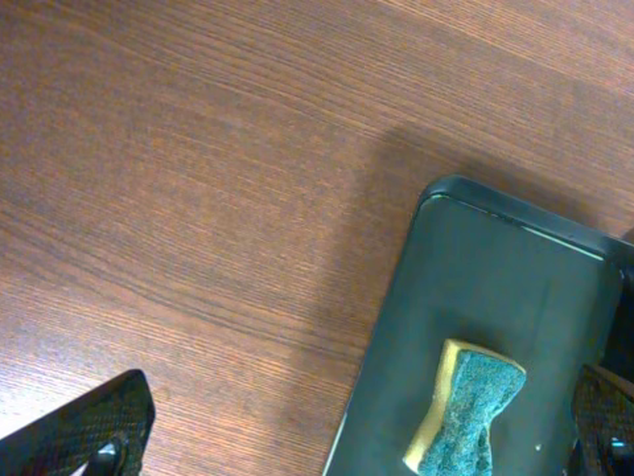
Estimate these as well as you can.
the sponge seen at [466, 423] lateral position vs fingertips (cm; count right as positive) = +7
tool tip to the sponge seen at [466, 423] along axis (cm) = 13
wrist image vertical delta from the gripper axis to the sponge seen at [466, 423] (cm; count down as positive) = +17
